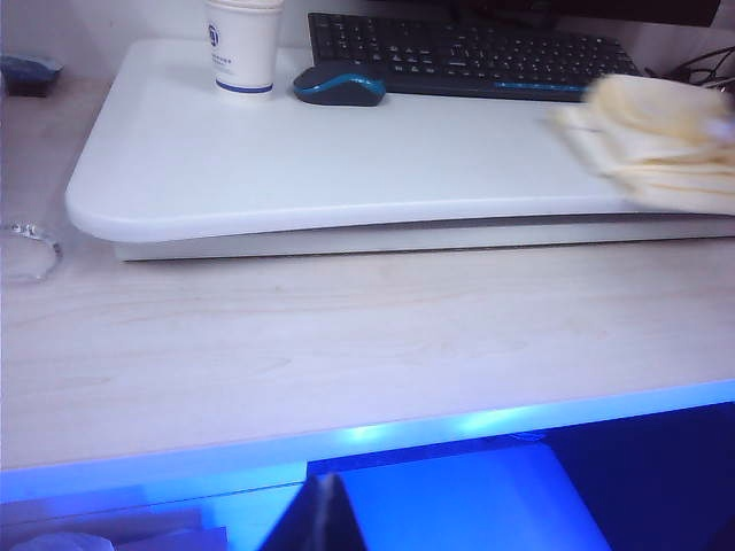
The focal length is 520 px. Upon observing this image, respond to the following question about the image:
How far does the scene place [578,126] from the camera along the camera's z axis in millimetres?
561

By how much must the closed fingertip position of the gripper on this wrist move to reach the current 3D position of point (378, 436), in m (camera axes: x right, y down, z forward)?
(0.010, 0.051, 0.196)

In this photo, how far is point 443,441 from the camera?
0.303 m

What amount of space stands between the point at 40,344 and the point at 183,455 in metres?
0.116

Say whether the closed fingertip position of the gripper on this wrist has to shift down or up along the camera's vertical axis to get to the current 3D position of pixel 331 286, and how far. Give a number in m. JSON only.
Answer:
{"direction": "up", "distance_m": 0.031}

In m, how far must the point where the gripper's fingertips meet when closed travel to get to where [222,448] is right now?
0.191

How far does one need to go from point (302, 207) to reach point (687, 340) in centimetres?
30.0

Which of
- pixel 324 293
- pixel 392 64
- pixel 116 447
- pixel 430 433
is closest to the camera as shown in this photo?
pixel 116 447

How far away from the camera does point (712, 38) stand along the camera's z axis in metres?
0.844

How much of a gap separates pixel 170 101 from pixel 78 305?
9.13 inches

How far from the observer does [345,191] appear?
0.381 metres

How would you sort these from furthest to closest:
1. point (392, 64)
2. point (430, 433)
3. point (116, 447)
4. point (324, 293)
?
point (392, 64), point (324, 293), point (430, 433), point (116, 447)

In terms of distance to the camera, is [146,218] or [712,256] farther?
[712,256]

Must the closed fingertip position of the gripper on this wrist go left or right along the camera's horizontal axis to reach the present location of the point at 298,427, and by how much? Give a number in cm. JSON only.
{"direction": "left", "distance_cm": 3.3}

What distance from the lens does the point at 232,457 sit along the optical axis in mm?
270

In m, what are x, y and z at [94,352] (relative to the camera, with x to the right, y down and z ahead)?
(-0.163, 0.044, 0.302)

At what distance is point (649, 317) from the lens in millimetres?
407

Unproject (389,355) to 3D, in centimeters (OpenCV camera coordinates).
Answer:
(0.8, 5.0, 33.2)

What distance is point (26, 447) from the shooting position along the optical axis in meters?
0.250

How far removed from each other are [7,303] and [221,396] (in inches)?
6.13

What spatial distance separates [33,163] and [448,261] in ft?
1.244

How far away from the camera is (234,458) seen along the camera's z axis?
27.1cm

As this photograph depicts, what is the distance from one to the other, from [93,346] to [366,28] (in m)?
0.505

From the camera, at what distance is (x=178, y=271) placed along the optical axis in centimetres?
37.1

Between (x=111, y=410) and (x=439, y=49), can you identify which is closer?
(x=111, y=410)

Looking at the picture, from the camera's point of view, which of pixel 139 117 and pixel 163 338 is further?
pixel 139 117

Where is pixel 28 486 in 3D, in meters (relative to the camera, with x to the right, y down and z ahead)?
(-0.165, 0.099, 0.246)
